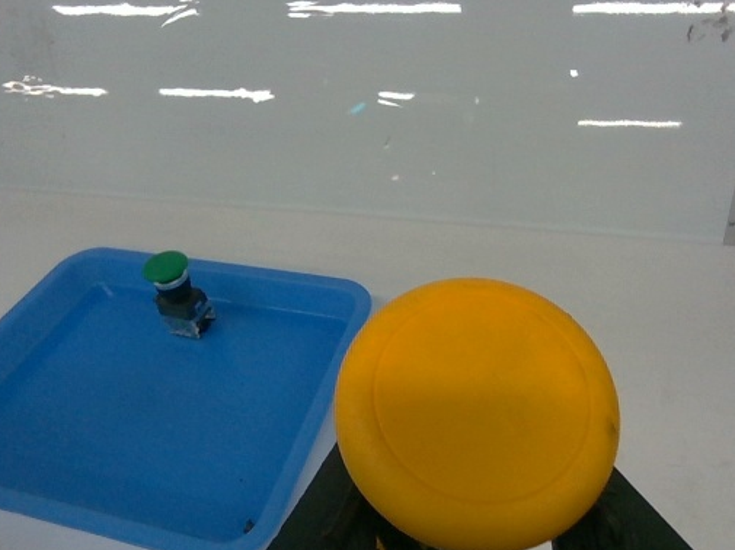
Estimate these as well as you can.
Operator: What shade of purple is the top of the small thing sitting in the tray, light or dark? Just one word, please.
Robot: Green.
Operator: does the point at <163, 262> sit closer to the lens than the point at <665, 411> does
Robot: No
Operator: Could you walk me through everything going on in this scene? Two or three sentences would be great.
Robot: A large, round yellow-orange button-like object is close to the camera, with dark gripper fingers around its base. To the left, a blue tray on a pale surface holds a small green-topped push button with a dark body. Behind them is a glossy grey panel with bright reflections and a few small marks.
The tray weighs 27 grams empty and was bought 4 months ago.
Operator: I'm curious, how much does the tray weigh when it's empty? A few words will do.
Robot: 27 grams.
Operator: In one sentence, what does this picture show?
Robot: A gripper is at a big yellow-orange, round-topped object beside a blue tray that has a small green push button in it.
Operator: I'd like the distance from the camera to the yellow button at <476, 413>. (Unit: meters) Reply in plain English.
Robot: The camera sees the yellow button at <476, 413> at a depth of 0.071 m.
